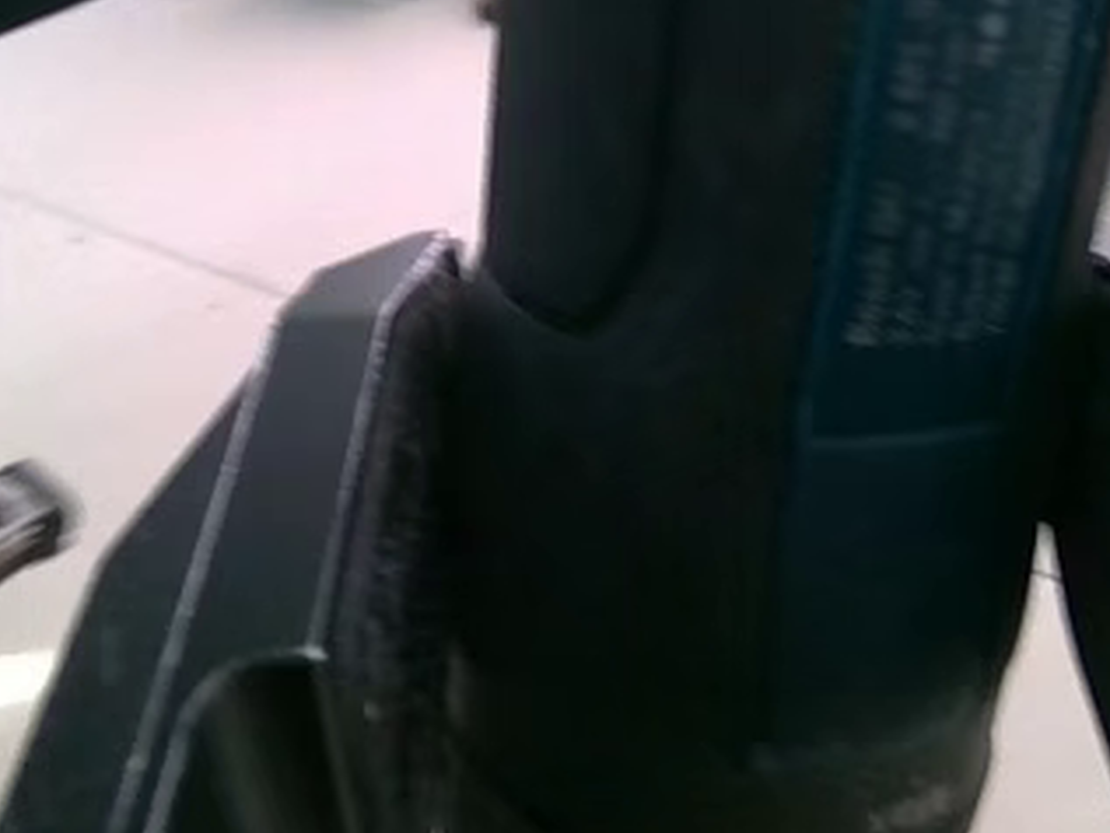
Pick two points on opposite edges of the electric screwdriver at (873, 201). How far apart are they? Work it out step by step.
Real size ≈ 3.2 cm
Opposite edges: (491, 165), (1090, 222)
Apparent size = √((1090 - 491)² + (222 - 165)²) = 602 px
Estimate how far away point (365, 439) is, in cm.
6.9
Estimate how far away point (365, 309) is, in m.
0.079
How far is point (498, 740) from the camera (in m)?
0.083
